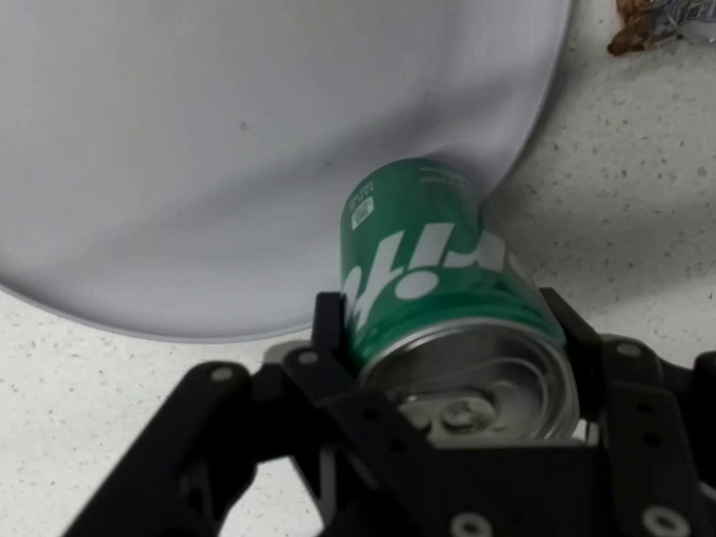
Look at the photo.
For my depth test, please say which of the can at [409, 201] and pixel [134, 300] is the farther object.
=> pixel [134, 300]
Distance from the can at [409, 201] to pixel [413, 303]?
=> 4.8 cm
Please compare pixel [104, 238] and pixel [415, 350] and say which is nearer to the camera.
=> pixel [415, 350]
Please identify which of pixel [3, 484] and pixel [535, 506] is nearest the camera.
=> pixel [535, 506]
